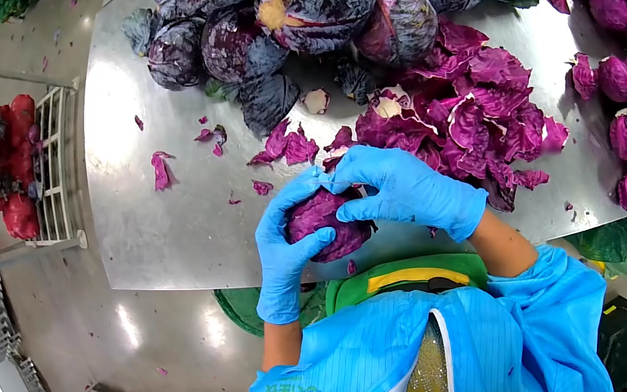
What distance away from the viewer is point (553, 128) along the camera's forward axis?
1.175 ft

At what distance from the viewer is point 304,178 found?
1.150ft

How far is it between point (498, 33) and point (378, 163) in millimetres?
382

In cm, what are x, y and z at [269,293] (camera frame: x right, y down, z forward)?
(-5.6, 12.1, 34.7)

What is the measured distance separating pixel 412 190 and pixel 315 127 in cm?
23.0

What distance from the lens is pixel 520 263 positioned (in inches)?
9.88

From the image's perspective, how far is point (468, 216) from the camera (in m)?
0.246

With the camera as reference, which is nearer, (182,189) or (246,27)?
(246,27)

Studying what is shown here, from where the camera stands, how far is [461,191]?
0.852 ft

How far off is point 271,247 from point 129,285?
0.469 metres

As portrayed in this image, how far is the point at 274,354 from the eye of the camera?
1.150ft

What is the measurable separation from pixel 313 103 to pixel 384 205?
23.1cm

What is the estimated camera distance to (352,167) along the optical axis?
287mm

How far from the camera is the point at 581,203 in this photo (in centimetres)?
36.6

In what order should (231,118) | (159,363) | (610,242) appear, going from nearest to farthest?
1. (231,118)
2. (610,242)
3. (159,363)

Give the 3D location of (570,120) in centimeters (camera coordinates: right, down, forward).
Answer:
(46.5, -14.7, 35.7)

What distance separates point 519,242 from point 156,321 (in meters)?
1.910

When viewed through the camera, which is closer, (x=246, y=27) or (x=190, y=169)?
(x=246, y=27)

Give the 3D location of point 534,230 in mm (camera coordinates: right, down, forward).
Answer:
(380, 58, 388)

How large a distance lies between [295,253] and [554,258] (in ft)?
0.985

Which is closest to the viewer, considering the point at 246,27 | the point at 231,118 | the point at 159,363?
the point at 246,27

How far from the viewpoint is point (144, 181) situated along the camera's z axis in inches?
19.74
